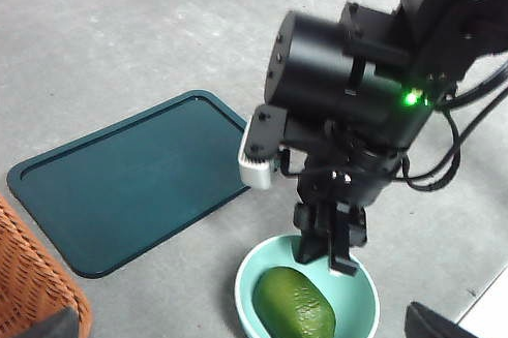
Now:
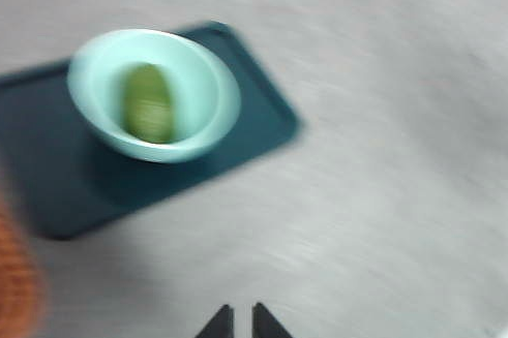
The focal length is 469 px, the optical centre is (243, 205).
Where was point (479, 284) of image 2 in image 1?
[450, 251]
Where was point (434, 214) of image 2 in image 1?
[399, 202]
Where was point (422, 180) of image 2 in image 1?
hidden
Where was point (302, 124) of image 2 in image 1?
hidden
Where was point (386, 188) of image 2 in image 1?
hidden
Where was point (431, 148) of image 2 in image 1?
hidden
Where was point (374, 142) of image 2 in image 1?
hidden
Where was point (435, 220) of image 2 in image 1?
[401, 206]
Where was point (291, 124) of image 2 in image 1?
hidden
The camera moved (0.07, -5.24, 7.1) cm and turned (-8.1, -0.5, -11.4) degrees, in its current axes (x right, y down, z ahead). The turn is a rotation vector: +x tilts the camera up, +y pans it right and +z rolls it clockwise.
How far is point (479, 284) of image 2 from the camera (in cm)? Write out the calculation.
Match in image 1: (450, 251)
Lens distortion: small
With the camera's turn undone = (450, 251) rotated by (8.1, 0.5, 11.4) degrees = (446, 225)
Parallax in y = 225 − 284 = -59 px
Pixels from centre = 225 − 205 = 20 px
Depth = (focal length × move down − pixels from centre × move ahead) ÷ parallax = (469 × (-5.24) − 20 × 7.1) ÷ (-59) = (-2457.56 − 142) ÷ (-59) = -2599.56 ÷ (-59) = 44.1 cm
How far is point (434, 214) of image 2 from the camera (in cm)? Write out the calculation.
Match in image 1: (399, 202)
Lens distortion: small
With the camera's turn undone = (399, 202) rotated by (8.1, 0.5, 11.4) degrees = (409, 167)
Parallax in y = 167 − 214 = -47 px
Pixels from centre = 167 − 205 = -38 px
Depth = (focal length × move down − pixels from centre × move ahead) ÷ parallax = (469 × (-5.24) − (-38) × 7.1) ÷ (-47) = (-2457.56 − (-269.8)) ÷ (-47) = -2187.76 ÷ (-47) = 46.5 cm
